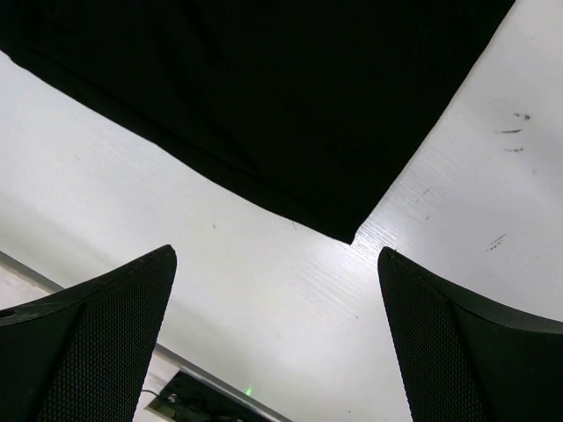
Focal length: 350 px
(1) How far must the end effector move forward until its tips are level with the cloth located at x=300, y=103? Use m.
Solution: 0.131
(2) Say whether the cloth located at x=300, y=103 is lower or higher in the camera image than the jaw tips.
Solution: higher
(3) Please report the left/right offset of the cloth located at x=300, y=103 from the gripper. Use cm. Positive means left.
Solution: -1.3
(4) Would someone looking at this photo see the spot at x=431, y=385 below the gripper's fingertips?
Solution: yes
